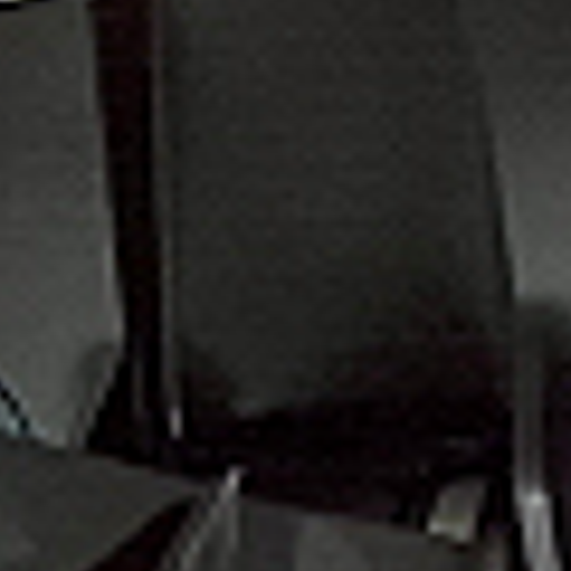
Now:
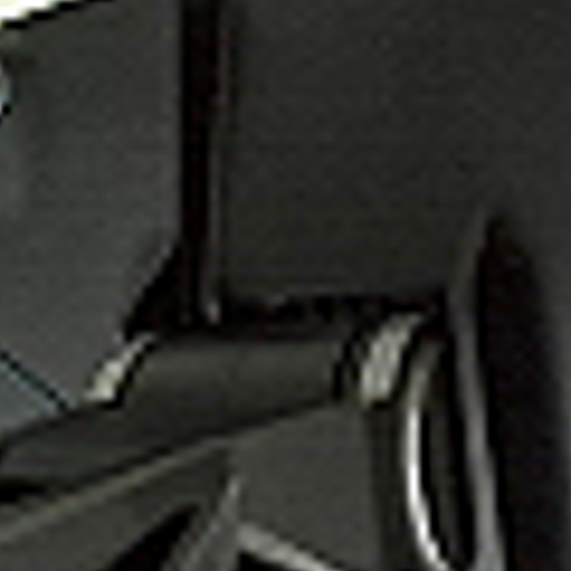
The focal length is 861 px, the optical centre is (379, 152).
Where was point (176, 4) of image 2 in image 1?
[81, 23]
